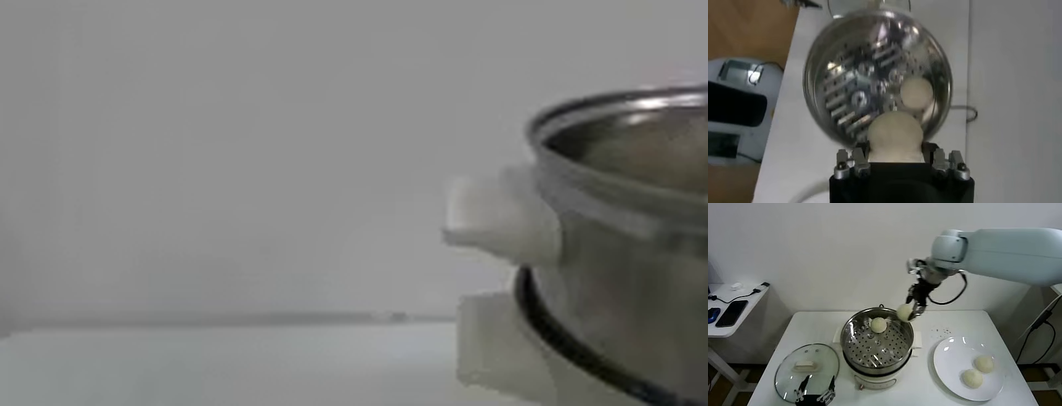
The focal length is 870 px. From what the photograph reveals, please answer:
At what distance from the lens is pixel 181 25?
2.248ft

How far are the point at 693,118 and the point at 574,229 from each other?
0.588ft

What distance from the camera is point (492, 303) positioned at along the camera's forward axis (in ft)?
1.338

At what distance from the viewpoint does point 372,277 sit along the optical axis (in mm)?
733

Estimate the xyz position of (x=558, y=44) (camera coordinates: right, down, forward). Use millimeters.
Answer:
(157, -121, 673)

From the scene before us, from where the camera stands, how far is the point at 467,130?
696 mm

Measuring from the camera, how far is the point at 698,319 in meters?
0.269

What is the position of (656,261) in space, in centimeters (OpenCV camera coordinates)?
(9.8, 1.9, 27.9)

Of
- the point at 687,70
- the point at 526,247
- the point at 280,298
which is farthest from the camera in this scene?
the point at 280,298

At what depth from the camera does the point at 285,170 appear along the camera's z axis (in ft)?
2.337

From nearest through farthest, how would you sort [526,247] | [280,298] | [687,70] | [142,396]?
[526,247]
[142,396]
[687,70]
[280,298]

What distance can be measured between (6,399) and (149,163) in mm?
213

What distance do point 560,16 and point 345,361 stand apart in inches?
12.16

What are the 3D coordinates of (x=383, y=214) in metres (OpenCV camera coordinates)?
(0.024, 0.009, 0.717)

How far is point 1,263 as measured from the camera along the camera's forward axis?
74.2cm

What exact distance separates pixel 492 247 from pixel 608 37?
0.387 m

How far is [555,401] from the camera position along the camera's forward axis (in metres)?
0.340

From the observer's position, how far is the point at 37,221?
731 mm

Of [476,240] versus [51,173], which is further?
[51,173]

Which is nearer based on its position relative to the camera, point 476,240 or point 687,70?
point 476,240

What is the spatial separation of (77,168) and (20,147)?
0.049 m

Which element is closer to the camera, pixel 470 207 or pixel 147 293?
pixel 470 207

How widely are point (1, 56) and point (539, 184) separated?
0.506m
